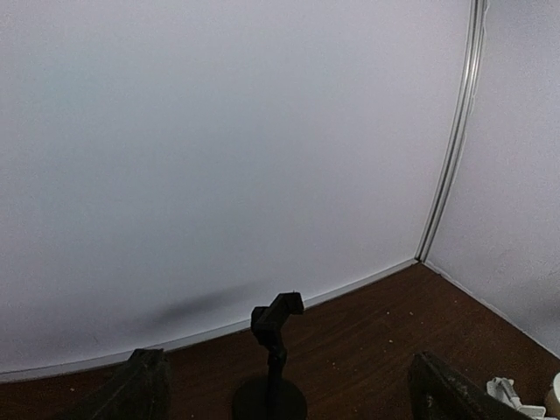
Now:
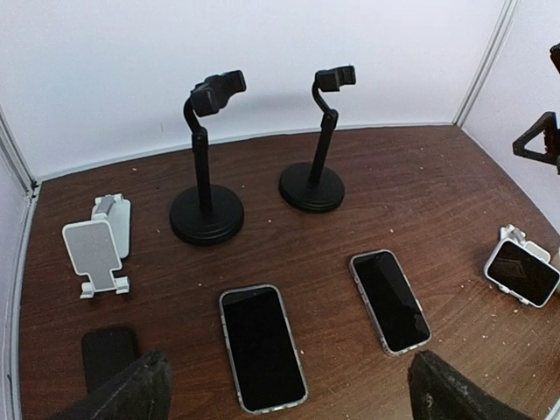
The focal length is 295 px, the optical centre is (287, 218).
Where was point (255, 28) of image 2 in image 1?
[180, 227]
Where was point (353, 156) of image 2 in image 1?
[312, 350]
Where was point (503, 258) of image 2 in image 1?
out of view
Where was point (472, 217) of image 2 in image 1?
hidden
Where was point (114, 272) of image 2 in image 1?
out of view
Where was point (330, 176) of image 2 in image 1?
[288, 392]
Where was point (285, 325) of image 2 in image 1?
out of view
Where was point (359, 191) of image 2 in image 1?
[324, 398]
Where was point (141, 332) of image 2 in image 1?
out of view
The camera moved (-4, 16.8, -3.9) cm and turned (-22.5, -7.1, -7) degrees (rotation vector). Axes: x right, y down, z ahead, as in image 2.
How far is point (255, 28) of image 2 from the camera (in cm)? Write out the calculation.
Same point in image 1: (180, 227)
Lens distortion: too large to triangulate
Depth by eye ≈ 44.2 cm
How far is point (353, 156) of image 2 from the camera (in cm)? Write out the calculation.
Same point in image 1: (312, 350)
Lens distortion: too large to triangulate
Depth by eye ≈ 58.6 cm
